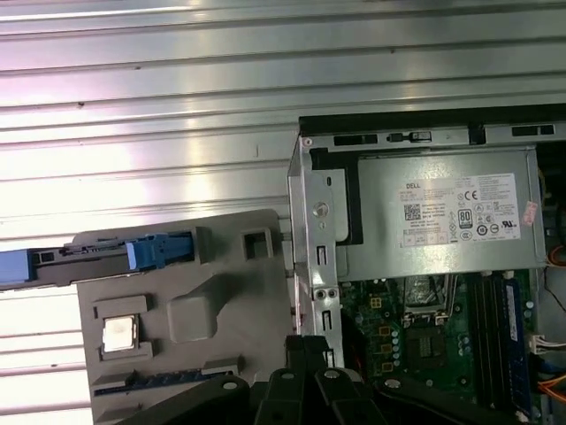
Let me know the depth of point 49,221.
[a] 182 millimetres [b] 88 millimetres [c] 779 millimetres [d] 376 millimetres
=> [d] 376 millimetres
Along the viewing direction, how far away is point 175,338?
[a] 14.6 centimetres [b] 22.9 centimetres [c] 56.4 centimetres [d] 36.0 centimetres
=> [b] 22.9 centimetres
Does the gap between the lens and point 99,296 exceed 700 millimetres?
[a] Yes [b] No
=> [b] No
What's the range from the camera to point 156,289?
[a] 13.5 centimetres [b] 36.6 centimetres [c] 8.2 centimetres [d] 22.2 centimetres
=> [b] 36.6 centimetres
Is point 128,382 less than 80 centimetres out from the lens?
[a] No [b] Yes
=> [b] Yes
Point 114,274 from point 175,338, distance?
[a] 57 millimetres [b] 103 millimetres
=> [a] 57 millimetres
